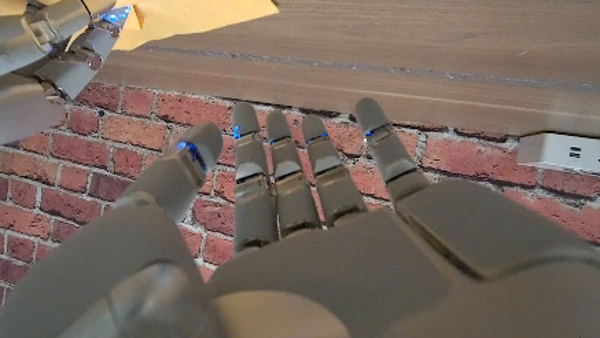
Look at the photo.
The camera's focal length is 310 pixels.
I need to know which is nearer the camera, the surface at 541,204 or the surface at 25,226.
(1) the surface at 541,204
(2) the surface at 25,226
1
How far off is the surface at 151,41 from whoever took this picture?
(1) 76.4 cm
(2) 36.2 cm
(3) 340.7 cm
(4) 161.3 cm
2
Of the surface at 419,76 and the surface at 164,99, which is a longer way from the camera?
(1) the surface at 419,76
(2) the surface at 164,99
2
